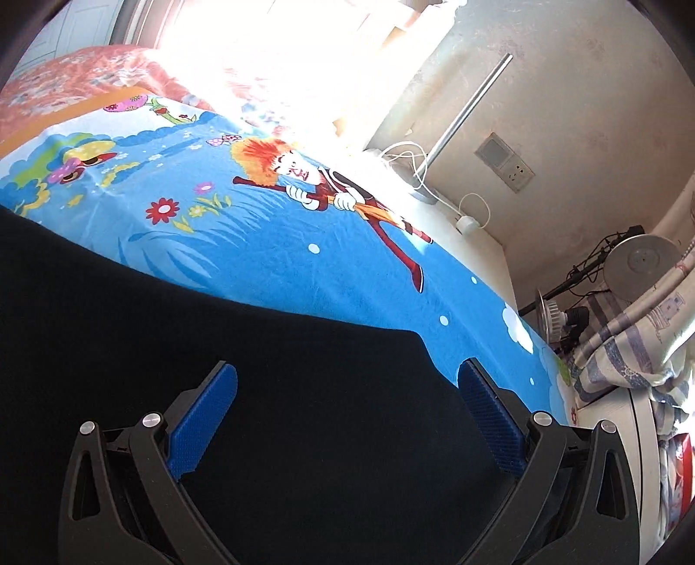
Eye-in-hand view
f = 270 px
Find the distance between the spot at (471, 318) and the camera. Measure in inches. 13.3 inches
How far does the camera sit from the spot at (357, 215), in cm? 34.5 centimetres
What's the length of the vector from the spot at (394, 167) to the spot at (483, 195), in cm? 28.6 centimetres
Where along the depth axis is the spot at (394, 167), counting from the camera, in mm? 649 millimetres
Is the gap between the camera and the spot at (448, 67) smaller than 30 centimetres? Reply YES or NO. NO
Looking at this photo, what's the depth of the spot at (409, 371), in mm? 191 millimetres
